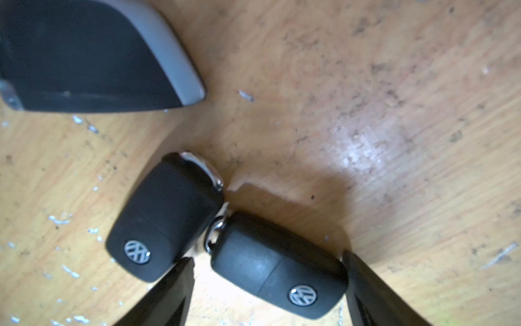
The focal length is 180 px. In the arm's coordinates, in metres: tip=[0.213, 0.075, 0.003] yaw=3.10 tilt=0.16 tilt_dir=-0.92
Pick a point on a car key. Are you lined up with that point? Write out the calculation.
Car key: pixel (277, 268)
Where the gripper would land: (264, 265)
Offset right in the image ≈ 0.007 m
Offset up in the image ≈ 0.013 m
Image right, in the arm's axes = (cos(yaw), sin(yaw)) = (cos(3.10), sin(3.10)) = (-0.999, 0.042)
Image up, in the arm's axes = (-sin(yaw), cos(yaw)) = (-0.042, -0.999)
Move = offset right × image right + offset up × image up = 0.007 × (-0.999, 0.042) + 0.013 × (-0.042, -0.999) = (-0.008, -0.013) m
Goal = tip + move = (0.213, 0.075) + (-0.008, -0.013) = (0.205, 0.062) m
Distance to move = √((-0.008)² + (-0.013)²) = 0.015 m
Lined up (within 0.02 m)? 0.015 < 0.02, so yes
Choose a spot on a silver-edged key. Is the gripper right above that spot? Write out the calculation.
Silver-edged key: pixel (92, 57)
Where the gripper would land: (264, 265)
Offset right in the image ≈ -0.054 m
Offset up in the image ≈ 0.089 m
Image right, in the arm's axes = (cos(yaw), sin(yaw)) = (cos(3.10), sin(3.10)) = (-0.999, 0.042)
Image up, in the arm's axes = (-sin(yaw), cos(yaw)) = (-0.042, -0.999)
Move = offset right × image right + offset up × image up = -0.054 × (-0.999, 0.042) + 0.089 × (-0.042, -0.999) = (0.050, -0.091) m
Goal = tip + move = (0.213, 0.075) + (0.050, -0.091) = (0.263, -0.016) m
Distance to move = √(0.050² + (-0.091)²) = 0.104 m
Lined up (within 0.02 m)? 0.104 ≥ 0.02, so no
